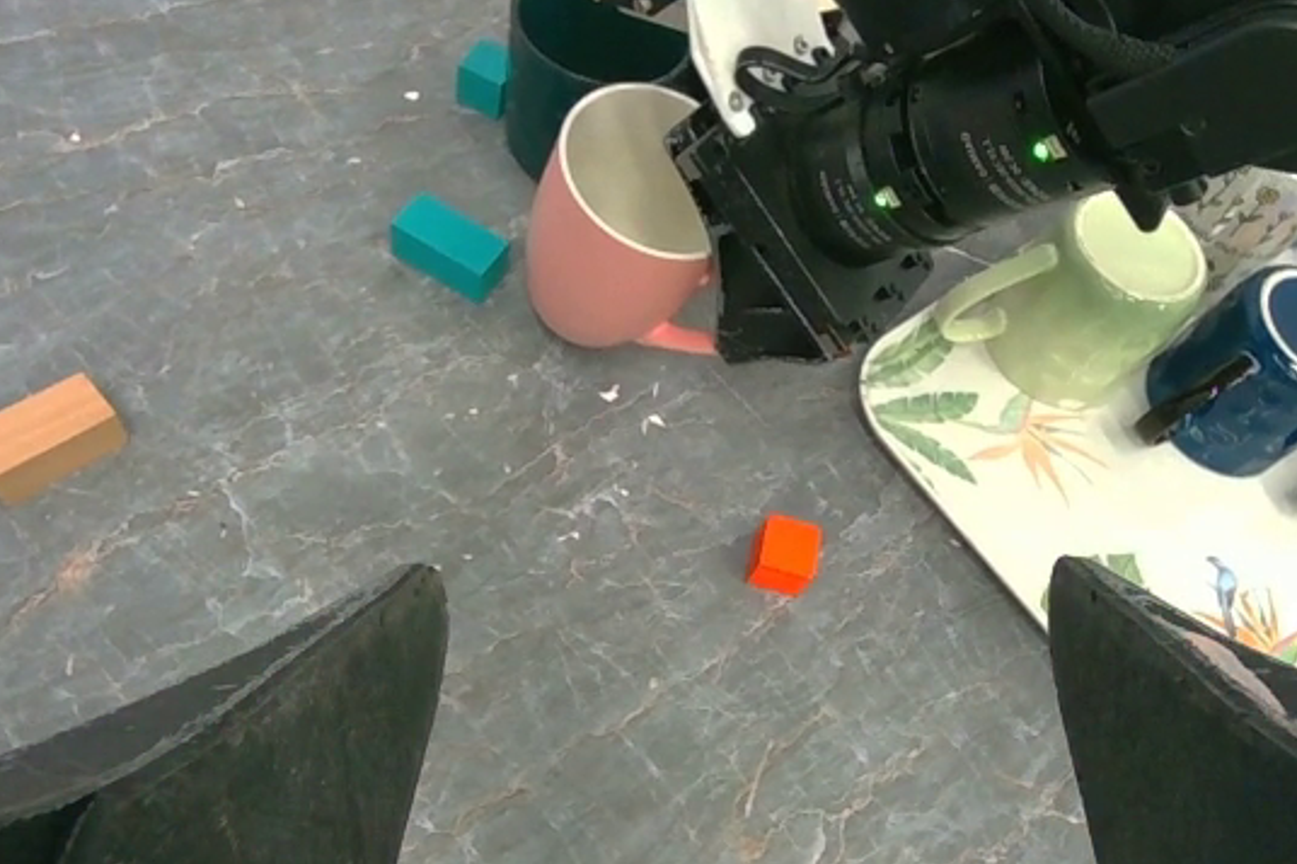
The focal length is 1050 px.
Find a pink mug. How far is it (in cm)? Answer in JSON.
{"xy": [608, 168], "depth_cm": 45.5}
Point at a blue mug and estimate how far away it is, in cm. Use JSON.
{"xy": [1271, 366], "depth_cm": 51.4}
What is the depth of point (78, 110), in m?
0.493
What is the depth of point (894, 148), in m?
0.308
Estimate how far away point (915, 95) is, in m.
0.299
